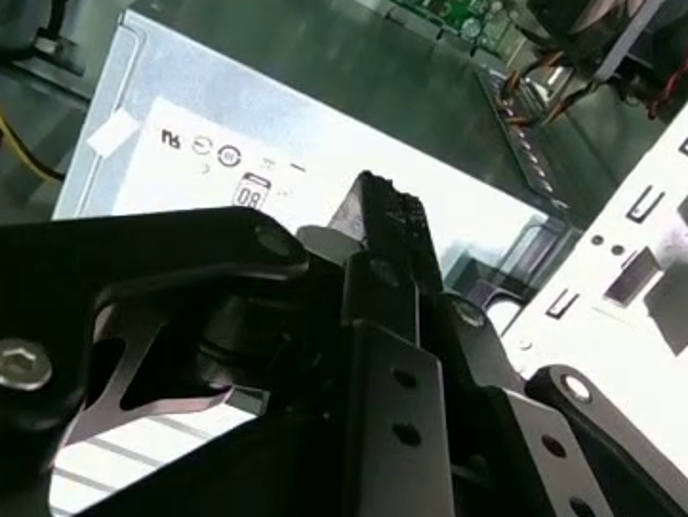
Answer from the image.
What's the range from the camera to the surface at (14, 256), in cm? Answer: About 8.6cm.
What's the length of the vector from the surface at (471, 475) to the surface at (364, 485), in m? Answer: Best guess: 0.025m.
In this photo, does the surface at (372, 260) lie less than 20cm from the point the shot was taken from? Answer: Yes.
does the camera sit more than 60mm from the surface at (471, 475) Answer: Yes.
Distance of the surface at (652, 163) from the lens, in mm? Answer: Around 200mm.
